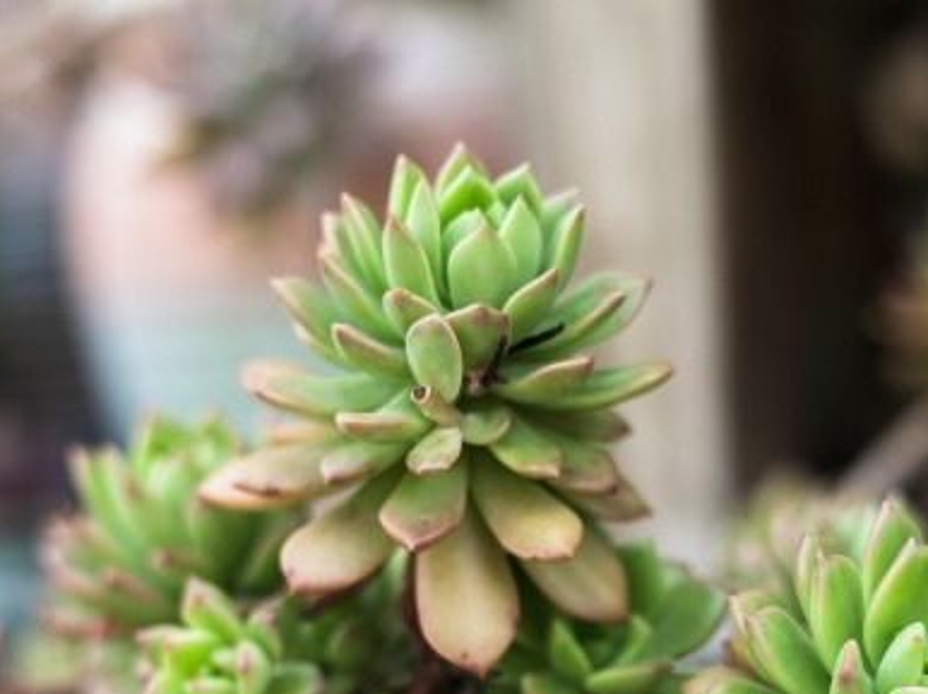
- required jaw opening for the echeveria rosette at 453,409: 0.060 metres
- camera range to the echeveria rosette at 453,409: 0.499 metres
